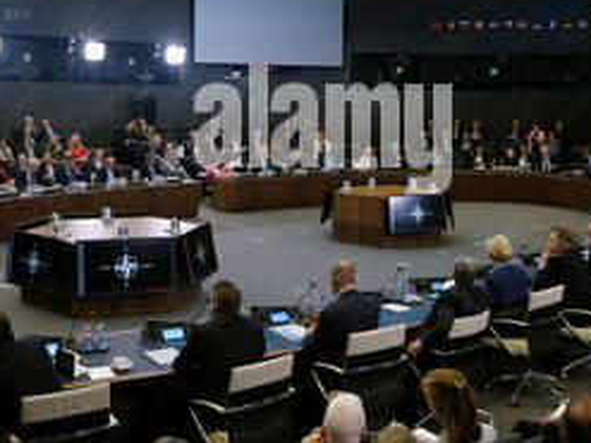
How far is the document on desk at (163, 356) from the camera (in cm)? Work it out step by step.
Opposite edges: (143, 353), (179, 353)
Actual span: about 21.3 cm
Span in pixels = 179 - 143 = 36 px
Focal length: about 760 px
Depth = focal length * actual span / span in pixels = 760 * 21.3 / 36 = 449.7 cm
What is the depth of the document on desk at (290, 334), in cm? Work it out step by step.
Opposite edges: (269, 328), (306, 335)
Actual span: about 25.2 cm
Span in pixels = sqrt((306 - 269)^2 + (335 - 328)^2) = 38 px
Depth = focal length * actual span / span in pixels = 760 * 25.2 / 38 = 504.0 cm
